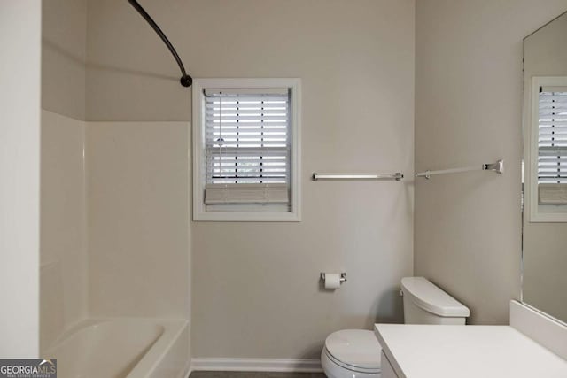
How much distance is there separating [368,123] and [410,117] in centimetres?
30

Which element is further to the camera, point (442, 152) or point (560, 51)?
point (442, 152)

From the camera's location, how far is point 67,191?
1734mm

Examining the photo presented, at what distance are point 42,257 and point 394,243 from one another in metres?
2.24

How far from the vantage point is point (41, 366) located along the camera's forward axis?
68 centimetres

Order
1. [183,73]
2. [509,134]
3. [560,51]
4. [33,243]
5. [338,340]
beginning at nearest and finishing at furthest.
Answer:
[33,243]
[560,51]
[509,134]
[338,340]
[183,73]

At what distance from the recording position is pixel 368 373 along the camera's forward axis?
1.30 metres

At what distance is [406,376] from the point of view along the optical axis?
73cm

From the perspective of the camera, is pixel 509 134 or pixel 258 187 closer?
pixel 509 134

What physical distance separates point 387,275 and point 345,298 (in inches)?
13.7

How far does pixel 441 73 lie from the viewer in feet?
5.05

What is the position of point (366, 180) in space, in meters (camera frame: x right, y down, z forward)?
(0.59, -0.06, 1.87)

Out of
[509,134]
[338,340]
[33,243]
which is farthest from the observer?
[338,340]

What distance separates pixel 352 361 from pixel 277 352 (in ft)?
2.36

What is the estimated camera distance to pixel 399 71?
186 centimetres

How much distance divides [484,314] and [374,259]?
0.74 meters

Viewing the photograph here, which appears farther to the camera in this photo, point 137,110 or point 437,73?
point 137,110

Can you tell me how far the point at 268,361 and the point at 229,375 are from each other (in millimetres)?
283

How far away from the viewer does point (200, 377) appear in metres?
1.81

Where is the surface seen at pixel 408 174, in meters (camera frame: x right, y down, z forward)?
(0.90, -0.10, 1.88)

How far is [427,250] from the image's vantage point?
1701mm

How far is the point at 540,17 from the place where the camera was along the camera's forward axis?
3.08ft

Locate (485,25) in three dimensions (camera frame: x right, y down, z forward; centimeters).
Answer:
(92, -75, 119)
